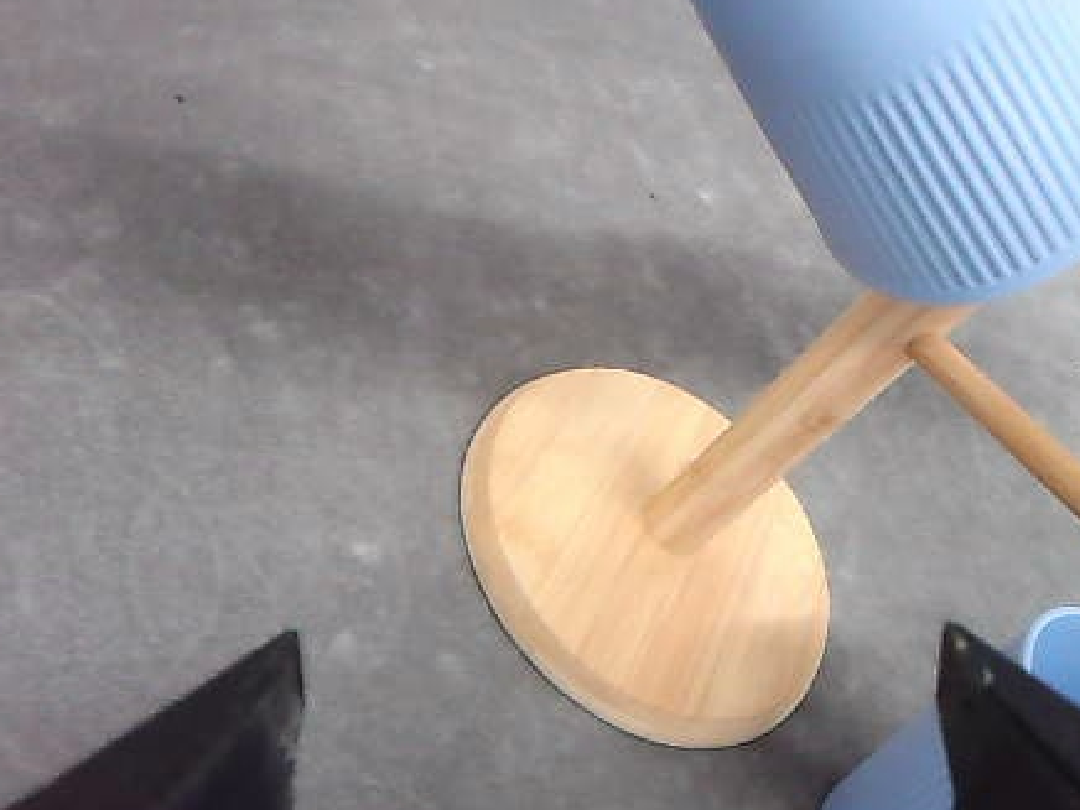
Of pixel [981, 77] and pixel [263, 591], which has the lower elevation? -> Pixel [263, 591] is lower.
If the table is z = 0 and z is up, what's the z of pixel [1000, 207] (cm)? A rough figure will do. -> Its height is 21 cm.
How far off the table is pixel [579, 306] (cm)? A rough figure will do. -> Its height is 0 cm.
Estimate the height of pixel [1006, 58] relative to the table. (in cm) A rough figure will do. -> It's 24 cm up.
